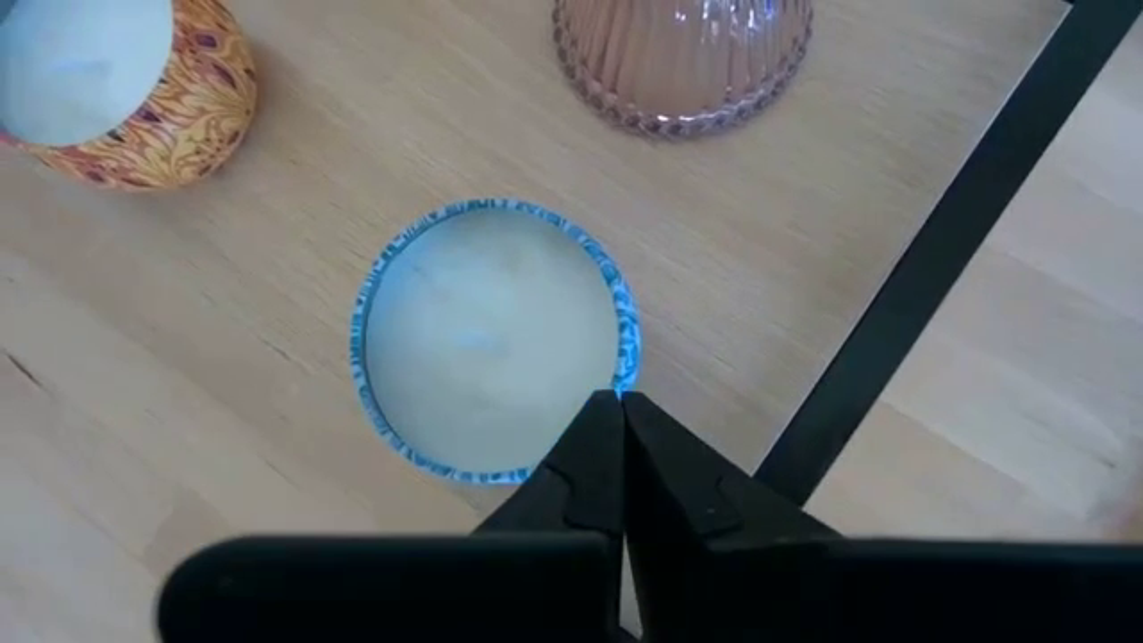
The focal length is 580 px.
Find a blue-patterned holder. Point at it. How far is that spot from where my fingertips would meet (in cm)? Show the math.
Where the fingertips would meet: pixel (625, 418), depth: about 10.9 cm
Blue-patterned holder: pixel (492, 340), depth: about 12.8 cm
Ahead = object depth - fingertip depth = 12.8 - 10.9 = 1.9 cm
Right of the fingertips: about -2.7 cm
Down from the fingertips: about -1.4 cm
Total distance = sqrt(ahead^2 + right^2 + down^2) = sqrt(1.9^2 + (-2.7)^2 + (-1.4)^2) = 3.6 cm
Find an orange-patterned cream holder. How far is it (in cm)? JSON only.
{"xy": [124, 81], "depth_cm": 13.9}
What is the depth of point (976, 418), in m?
0.274
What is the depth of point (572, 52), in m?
0.158
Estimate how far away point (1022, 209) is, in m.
0.280
